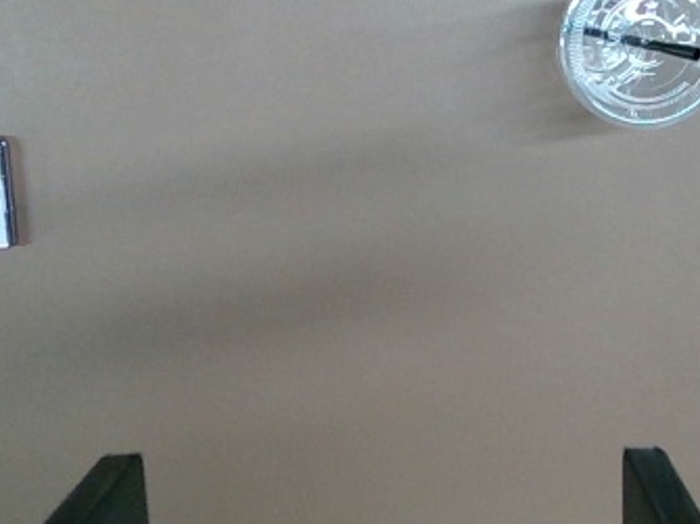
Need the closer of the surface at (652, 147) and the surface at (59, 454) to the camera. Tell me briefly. Closer: the surface at (652, 147)
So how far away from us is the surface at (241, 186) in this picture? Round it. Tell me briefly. Looks like 25 inches.
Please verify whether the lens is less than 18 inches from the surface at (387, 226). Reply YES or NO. NO
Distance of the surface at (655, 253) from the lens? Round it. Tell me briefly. About 24 inches.
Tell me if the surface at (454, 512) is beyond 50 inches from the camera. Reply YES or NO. NO
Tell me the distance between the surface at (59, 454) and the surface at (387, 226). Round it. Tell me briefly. Roughly 13 inches.
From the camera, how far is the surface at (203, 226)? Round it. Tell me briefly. It's 25 inches away.
